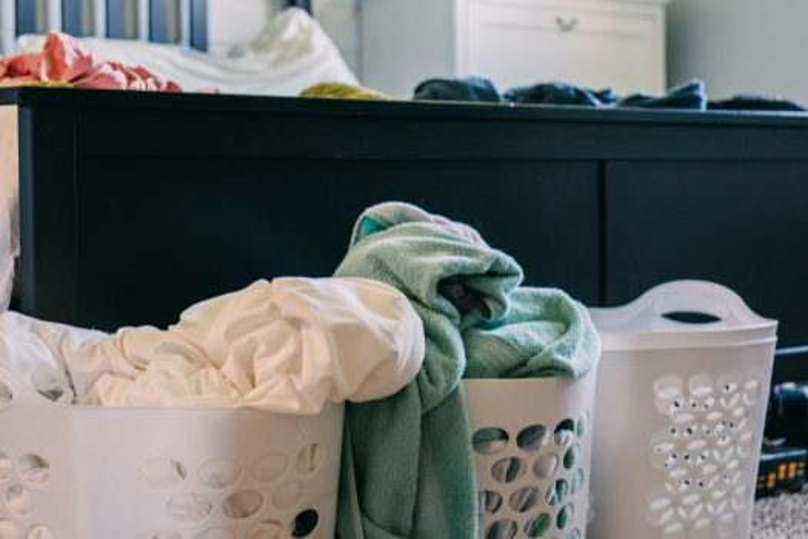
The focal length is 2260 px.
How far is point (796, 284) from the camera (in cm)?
409.4
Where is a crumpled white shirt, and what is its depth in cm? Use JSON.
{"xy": [227, 351], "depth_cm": 295.6}
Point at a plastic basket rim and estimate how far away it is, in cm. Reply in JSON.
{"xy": [99, 407], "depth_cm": 284.3}
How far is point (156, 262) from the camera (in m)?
3.304
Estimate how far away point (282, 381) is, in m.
2.843
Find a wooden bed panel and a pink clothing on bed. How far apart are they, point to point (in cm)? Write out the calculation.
Wooden bed panel: pixel (477, 133), depth ≈ 360.6 cm
Pink clothing on bed: pixel (74, 68), depth ≈ 384.8 cm
Gap in the image plane ≈ 69.2 cm
Depth gap = 384.8 - 360.6 = 24.2 cm
Total distance = √(gap in the image plane² + depth gap²) = √(69.2² + 24.2²) = 73.3 cm
